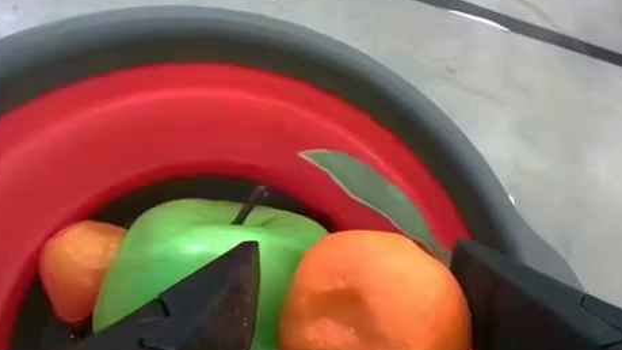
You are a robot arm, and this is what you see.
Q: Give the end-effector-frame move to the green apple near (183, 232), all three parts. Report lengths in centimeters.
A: 4.9 cm to the left, 0.2 cm up and 1.4 cm forward
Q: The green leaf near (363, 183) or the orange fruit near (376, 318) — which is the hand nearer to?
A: the orange fruit
